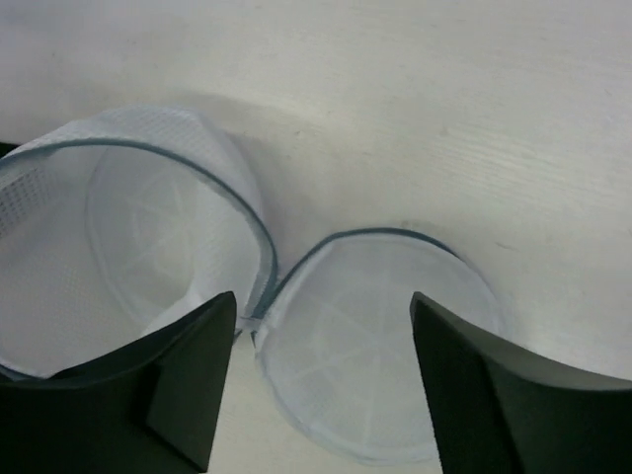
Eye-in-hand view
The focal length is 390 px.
Tell me the distance from the viewpoint to the point at (395, 304). Report lengths in centimeters. Roughly is fine. Use a full sentence.
Answer: The range from the camera to the point at (395, 304) is 27 cm.
What's the depth of the point at (65, 104) in this frame, in centimeters? Roughly is fine. Use a full sentence.
Answer: Measured from the camera, the point at (65, 104) is 35 cm away.
Need depth of the point at (169, 171) from the camera. Report lengths in centimeters. Roughly is fine. Use a full sentence.
Answer: In camera coordinates, the point at (169, 171) has a depth of 32 cm.
